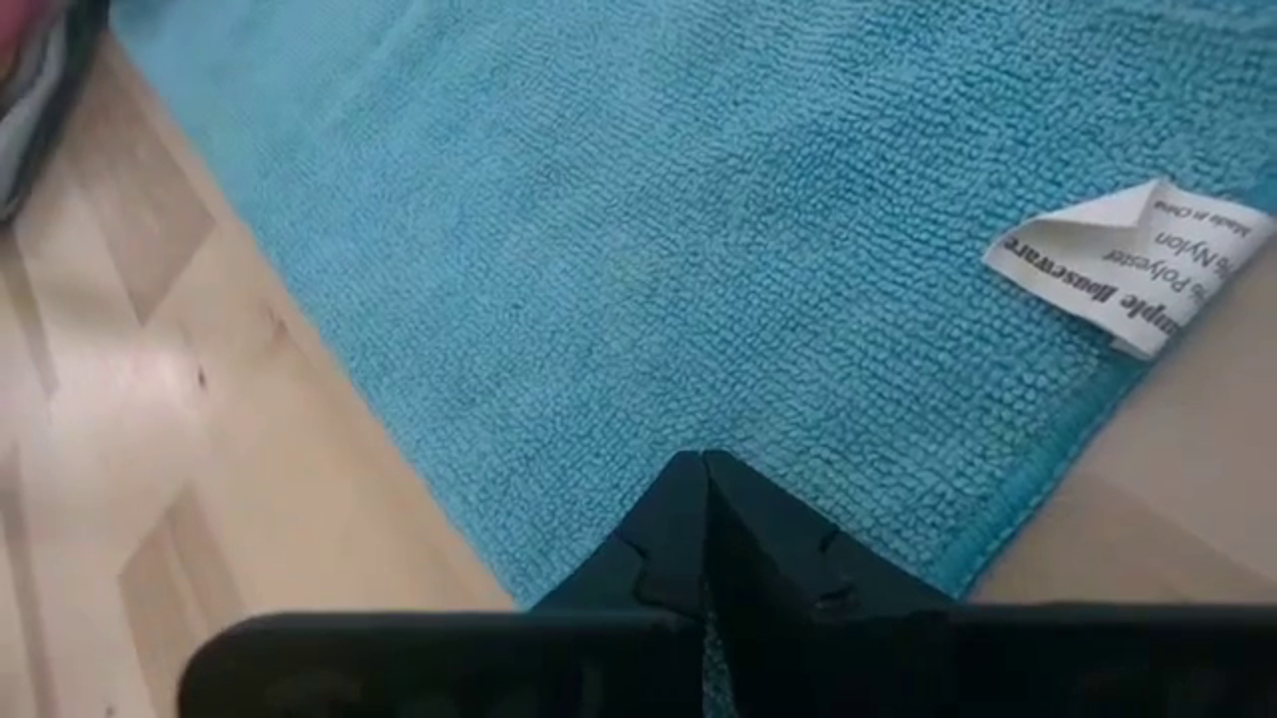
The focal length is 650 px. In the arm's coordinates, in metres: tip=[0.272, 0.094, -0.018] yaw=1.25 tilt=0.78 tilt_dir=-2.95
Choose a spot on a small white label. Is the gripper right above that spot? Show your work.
Small white label: pixel (1128, 258)
Where the gripper would land: (705, 473)
Gap right in the picture ≈ 0.064 m
Gap up in the picture ≈ 0.026 m
Picture right, in the arm's axes = (cos(yaw), sin(yaw)) = (cos(1.25), sin(1.25)) = (0.315, 0.949)
Picture up, in the arm's axes = (-sin(yaw), cos(yaw)) = (-0.949, 0.315)
Move = gap right × picture right + gap up × picture up = 0.064 × (0.315, 0.949) + 0.026 × (-0.949, 0.315) = (-0.005, 0.069) m
New position = tip + move = (0.272, 0.094) + (-0.005, 0.069) = (0.267, 0.163) m
Length of the move = √((-0.005)² + 0.069²) = 0.069 m
Lined up (within 0.02 m)? 0.069 ≥ 0.02, so no
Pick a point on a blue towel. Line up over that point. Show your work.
Blue towel: pixel (627, 216)
Where the gripper would land: (705, 473)
Gap right in the picture ≈ -0.015 m
Gap up in the picture ≈ 0.054 m
Picture right, in the arm's axes = (cos(yaw), sin(yaw)) = (cos(1.25), sin(1.25)) = (0.315, 0.949)
Picture up, in the arm's axes = (-sin(yaw), cos(yaw)) = (-0.949, 0.315)
Move = gap right × picture right + gap up × picture up = -0.015 × (0.315, 0.949) + 0.054 × (-0.949, 0.315) = (-0.056, 0.003) m
New position = tip + move = (0.272, 0.094) + (-0.056, 0.003) = (0.216, 0.097) m
Length of the move = √((-0.056)² + 0.003²) = 0.056 m
Lined up before the move (within 0.02 m)? 0.056 ≥ 0.02, so no
